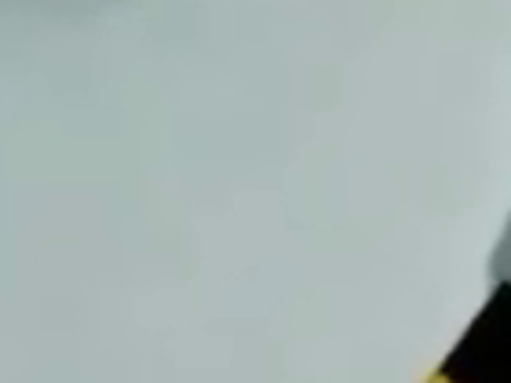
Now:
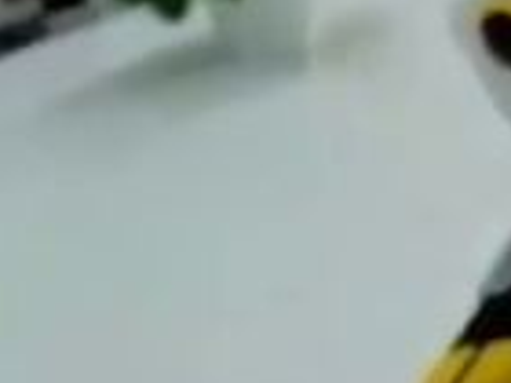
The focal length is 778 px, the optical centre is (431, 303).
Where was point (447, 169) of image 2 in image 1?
[458, 42]
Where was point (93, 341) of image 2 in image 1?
out of view
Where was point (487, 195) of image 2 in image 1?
out of view
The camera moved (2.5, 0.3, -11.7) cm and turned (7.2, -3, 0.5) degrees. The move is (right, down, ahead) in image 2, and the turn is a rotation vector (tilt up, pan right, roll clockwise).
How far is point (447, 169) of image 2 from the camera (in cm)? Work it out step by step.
Match in image 1: (458, 42)
Lens distortion: too large to triangulate
Depth by eye ≈ 53.4 cm
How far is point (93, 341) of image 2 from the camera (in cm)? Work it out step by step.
Match in image 1: out of view, so can't triangulate
Depth by eye ≈ 37.6 cm
